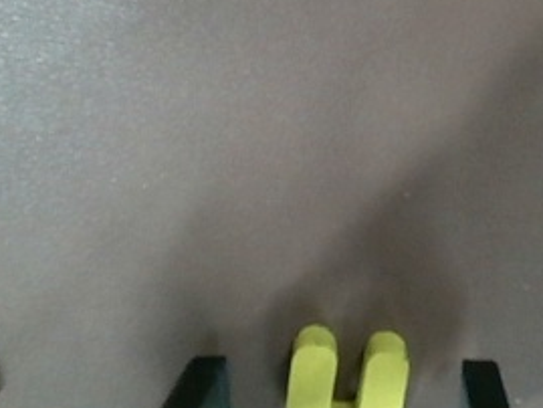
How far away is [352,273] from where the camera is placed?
157 millimetres

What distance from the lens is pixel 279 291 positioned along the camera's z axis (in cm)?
16.0

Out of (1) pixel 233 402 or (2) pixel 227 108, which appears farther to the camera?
(1) pixel 233 402

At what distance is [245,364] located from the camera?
16.6 cm

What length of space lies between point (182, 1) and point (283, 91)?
24 millimetres

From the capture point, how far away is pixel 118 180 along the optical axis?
15.4 cm

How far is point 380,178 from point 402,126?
0.011 metres

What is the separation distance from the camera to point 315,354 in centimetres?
15.6

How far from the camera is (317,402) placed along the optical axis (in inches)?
6.28

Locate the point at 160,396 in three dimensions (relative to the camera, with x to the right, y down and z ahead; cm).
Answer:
(-2.2, 3.9, 17.0)

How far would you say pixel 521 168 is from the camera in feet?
0.482

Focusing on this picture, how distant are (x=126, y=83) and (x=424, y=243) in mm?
64

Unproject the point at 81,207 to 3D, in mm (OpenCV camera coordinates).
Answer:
(-35, 0, 157)

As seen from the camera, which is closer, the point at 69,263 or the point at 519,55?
the point at 519,55

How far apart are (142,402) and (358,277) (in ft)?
0.169

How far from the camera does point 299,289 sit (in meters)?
0.159

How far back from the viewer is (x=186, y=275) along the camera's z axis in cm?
16.0

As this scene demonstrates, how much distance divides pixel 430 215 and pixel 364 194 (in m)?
0.014

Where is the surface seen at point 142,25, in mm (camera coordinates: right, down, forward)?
(-23, -32, 144)

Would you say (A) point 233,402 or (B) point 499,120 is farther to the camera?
(A) point 233,402
